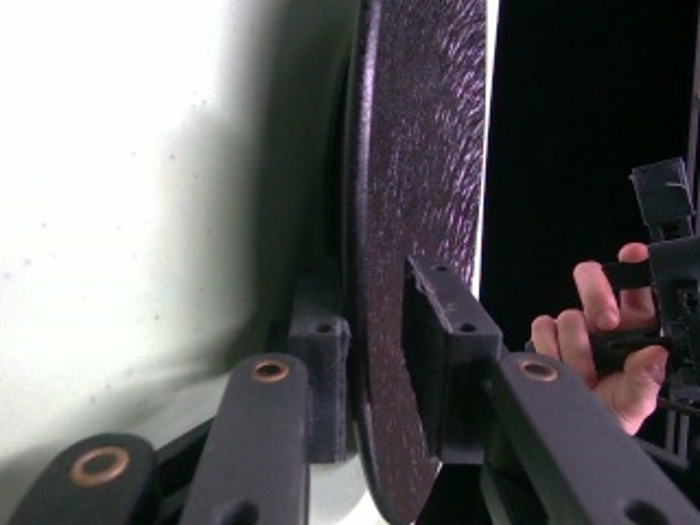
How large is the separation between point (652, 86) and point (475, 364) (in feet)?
3.72

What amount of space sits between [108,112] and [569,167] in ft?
3.44

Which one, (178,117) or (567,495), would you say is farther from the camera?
(178,117)

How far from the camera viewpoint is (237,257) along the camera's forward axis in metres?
0.10

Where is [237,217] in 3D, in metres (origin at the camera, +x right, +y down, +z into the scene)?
(-0.023, -0.009, 0.097)

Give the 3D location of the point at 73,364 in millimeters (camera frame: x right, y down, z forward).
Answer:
(-37, 14, 61)

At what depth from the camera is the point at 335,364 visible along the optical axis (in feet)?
0.26

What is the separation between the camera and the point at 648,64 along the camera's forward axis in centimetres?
97.1

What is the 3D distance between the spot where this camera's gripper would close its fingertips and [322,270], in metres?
0.01

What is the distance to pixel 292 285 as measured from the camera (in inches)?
4.21

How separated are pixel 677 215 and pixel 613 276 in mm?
47

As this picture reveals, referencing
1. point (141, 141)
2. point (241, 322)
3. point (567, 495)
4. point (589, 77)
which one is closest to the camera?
point (567, 495)

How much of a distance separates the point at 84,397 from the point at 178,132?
0.04 metres

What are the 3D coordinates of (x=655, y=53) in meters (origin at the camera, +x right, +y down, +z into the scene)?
(0.615, -0.422, 0.970)

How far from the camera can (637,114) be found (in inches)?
38.12

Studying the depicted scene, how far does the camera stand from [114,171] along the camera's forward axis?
0.07 metres

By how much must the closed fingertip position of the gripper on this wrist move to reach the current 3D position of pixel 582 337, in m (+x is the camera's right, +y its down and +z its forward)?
(0.125, 0.036, 0.159)

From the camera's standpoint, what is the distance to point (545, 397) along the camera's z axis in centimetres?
6.1

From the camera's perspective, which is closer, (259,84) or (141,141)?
(141,141)

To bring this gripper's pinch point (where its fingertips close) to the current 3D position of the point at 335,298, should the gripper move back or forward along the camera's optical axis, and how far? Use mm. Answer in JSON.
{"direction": "back", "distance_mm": 19}

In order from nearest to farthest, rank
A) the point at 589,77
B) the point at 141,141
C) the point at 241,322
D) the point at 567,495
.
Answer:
the point at 567,495 < the point at 141,141 < the point at 241,322 < the point at 589,77

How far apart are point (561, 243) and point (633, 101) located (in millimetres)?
321

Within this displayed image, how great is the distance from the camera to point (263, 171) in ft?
0.34

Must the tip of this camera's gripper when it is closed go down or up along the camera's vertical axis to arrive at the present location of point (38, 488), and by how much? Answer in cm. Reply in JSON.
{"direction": "down", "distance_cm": 1.8}

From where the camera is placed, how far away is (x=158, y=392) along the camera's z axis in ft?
0.25

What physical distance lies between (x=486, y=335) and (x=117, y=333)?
0.06 m

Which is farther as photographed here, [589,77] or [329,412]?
[589,77]
